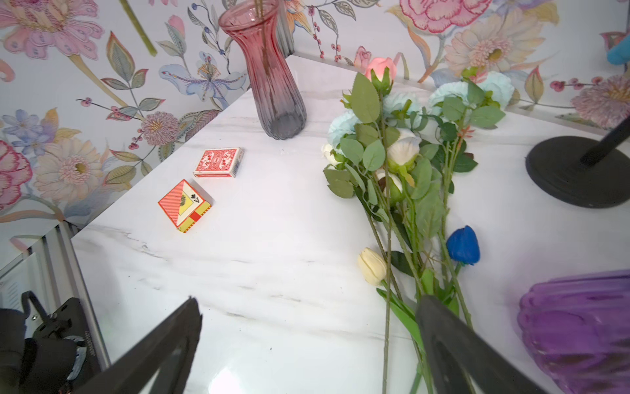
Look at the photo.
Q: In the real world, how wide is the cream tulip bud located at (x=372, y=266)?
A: approx. 0.032 m
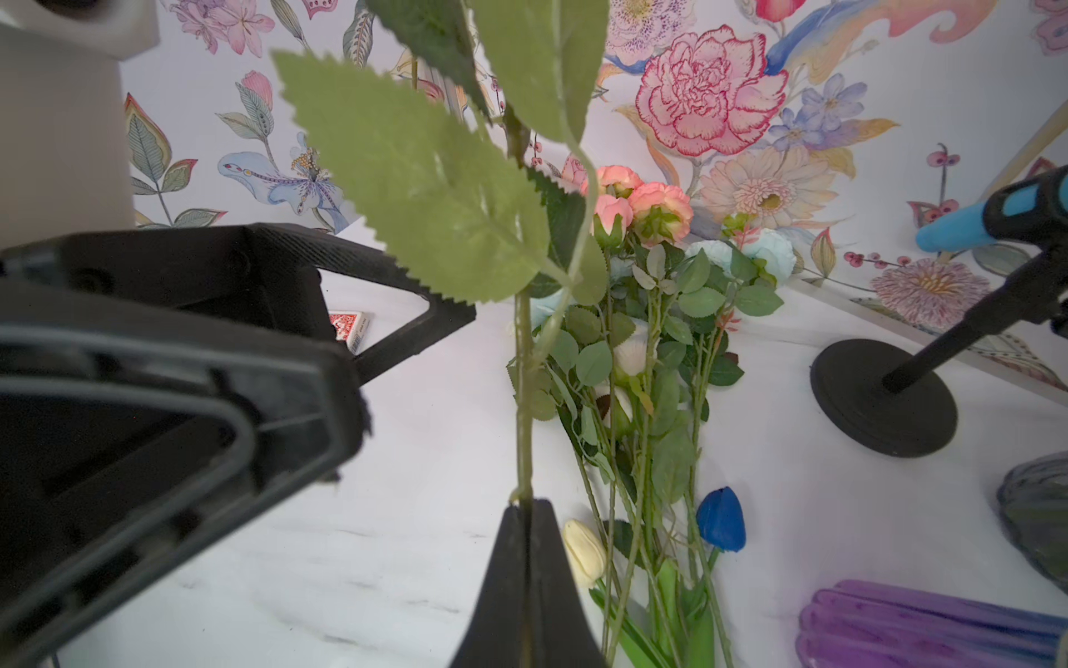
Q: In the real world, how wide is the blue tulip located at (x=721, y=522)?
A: approx. 0.033 m
